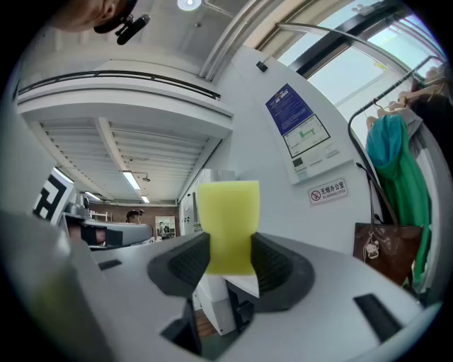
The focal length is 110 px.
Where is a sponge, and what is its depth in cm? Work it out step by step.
Pixel: (228, 225)
Endpoints: (202, 229), (257, 229)
Size in the image = 257 - 202 = 55 px
Real size ≈ 5.5 cm
Distance = focal length × real size / size in the image = 110 × 5.5 / 55 = 11.0 cm
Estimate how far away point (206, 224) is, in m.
0.101
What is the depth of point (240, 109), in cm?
139.8
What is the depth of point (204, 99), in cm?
130.9
